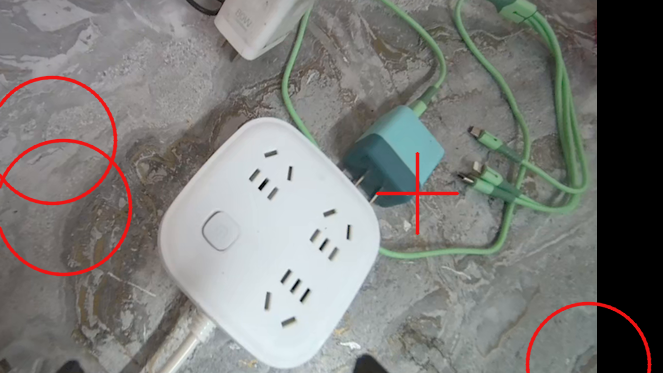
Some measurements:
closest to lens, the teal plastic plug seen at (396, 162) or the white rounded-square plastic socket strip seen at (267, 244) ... The white rounded-square plastic socket strip
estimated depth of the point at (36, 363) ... 13.8 centimetres
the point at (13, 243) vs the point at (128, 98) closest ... The point at (13, 243)
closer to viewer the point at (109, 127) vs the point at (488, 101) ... The point at (109, 127)
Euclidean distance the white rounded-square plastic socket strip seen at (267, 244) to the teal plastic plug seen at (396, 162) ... 9.3 centimetres
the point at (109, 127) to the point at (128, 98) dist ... 1.9 centimetres
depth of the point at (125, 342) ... 15.7 centimetres
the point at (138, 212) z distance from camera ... 17.1 centimetres
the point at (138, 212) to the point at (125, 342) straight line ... 6.2 centimetres
